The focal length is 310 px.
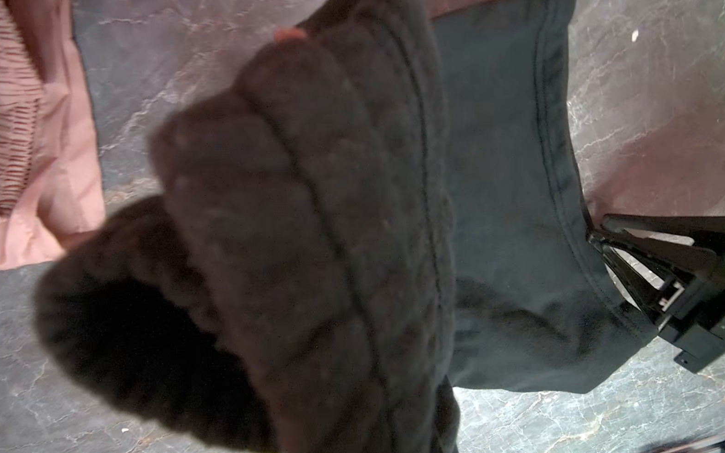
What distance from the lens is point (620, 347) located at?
25.1 centimetres

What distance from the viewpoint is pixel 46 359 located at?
0.28 m

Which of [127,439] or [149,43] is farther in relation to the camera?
[127,439]

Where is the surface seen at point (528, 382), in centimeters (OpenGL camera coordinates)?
(14.7, -12.8, -25.6)

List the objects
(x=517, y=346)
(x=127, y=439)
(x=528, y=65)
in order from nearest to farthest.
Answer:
1. (x=528, y=65)
2. (x=517, y=346)
3. (x=127, y=439)

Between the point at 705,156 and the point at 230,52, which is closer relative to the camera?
the point at 230,52

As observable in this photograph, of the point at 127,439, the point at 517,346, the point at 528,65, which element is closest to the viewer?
the point at 528,65

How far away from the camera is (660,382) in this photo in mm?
308

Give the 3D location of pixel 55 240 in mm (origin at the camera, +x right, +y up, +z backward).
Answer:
(-206, -10, -227)

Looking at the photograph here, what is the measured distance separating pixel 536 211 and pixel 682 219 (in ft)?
0.33

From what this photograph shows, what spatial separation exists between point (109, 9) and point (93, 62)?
3.5cm

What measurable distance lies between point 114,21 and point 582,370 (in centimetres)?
43.7

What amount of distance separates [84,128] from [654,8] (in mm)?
439

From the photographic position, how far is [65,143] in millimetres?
233

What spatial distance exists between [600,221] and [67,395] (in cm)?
49.2

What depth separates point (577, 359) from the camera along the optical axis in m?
0.25

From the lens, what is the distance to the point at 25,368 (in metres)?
0.28

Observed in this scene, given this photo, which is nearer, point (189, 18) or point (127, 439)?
point (189, 18)

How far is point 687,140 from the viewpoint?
0.26 m

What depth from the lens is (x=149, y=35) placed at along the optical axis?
0.23 m

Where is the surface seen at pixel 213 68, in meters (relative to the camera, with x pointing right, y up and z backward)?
(-0.105, 0.105, -0.237)

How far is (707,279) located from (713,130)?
0.557 ft

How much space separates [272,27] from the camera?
23.2 cm
